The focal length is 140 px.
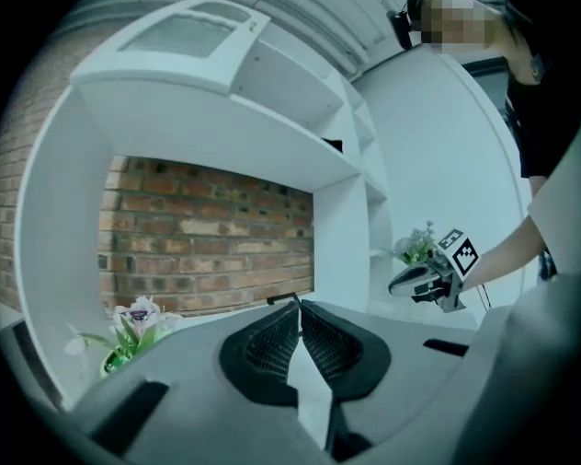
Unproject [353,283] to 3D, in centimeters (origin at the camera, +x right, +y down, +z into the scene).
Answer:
(19.9, 16.1, 40.4)

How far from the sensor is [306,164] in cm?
36.4

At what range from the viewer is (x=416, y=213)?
491 millimetres

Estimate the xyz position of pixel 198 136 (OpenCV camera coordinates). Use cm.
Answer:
(-19.7, -20.2, 22.9)

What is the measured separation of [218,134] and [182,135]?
0.266ft

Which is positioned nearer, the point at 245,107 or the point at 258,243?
the point at 245,107

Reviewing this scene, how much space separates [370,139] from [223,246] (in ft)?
2.779

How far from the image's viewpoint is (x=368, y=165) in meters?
0.619

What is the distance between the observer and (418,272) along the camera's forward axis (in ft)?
0.773

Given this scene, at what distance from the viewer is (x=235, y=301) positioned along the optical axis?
0.433m

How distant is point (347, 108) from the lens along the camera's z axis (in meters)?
0.409

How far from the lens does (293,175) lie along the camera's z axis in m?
0.432

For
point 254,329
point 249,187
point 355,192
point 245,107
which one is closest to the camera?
point 254,329

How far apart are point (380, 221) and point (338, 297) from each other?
0.396 metres

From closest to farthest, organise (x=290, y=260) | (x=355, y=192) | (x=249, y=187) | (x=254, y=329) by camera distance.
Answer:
(x=254, y=329) → (x=355, y=192) → (x=249, y=187) → (x=290, y=260)

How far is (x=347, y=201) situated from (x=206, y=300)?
562mm

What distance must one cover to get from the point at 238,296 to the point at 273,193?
0.409 m

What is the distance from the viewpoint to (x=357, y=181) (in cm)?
40.5

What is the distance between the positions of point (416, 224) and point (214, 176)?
2.750 ft

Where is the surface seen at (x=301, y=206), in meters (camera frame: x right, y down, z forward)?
(0.048, -0.118, 0.629)

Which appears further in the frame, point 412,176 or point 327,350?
point 412,176

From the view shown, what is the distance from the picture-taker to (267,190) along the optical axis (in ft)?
1.748

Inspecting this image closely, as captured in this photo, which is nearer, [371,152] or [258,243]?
[258,243]
